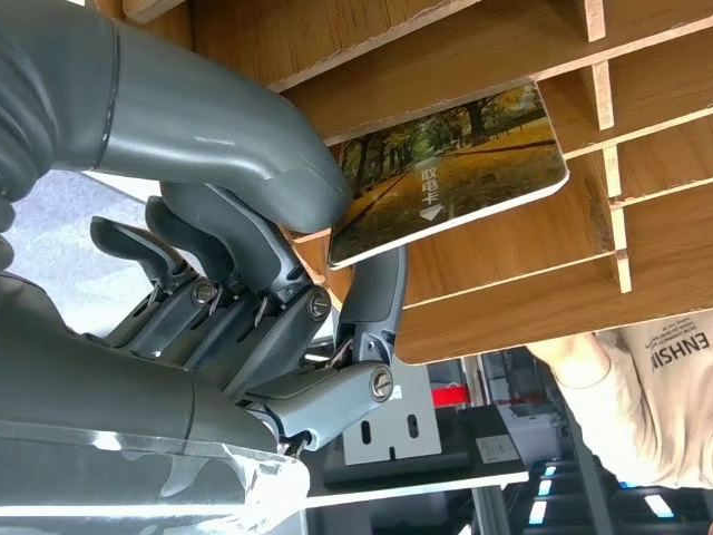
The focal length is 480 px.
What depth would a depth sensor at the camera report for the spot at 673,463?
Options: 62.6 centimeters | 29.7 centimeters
62.6 centimeters
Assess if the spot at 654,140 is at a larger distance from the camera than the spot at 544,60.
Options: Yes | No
Yes
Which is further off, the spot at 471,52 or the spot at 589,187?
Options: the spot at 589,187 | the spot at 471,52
the spot at 589,187
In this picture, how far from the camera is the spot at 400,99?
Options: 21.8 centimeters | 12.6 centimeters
12.6 centimeters
